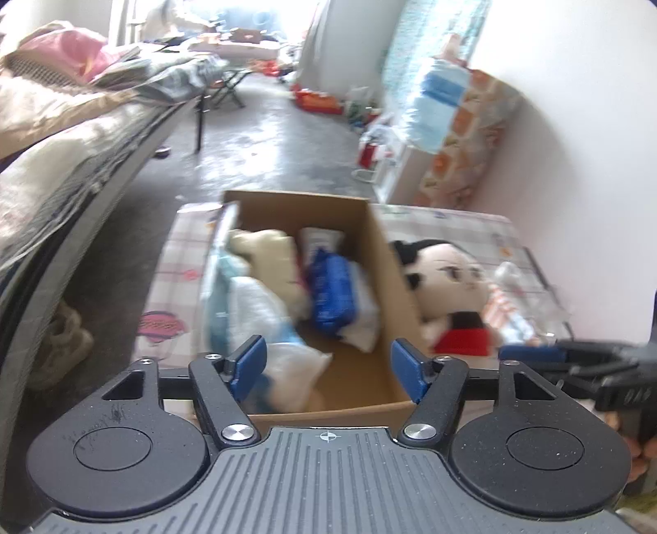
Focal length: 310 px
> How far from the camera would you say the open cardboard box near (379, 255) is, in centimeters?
39.8
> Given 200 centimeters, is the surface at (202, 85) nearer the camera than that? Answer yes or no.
yes
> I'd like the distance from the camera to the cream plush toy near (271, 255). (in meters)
0.351
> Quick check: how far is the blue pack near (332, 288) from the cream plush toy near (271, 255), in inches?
3.2
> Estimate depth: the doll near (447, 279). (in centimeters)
36.2
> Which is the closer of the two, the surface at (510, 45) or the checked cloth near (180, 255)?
checked cloth near (180, 255)
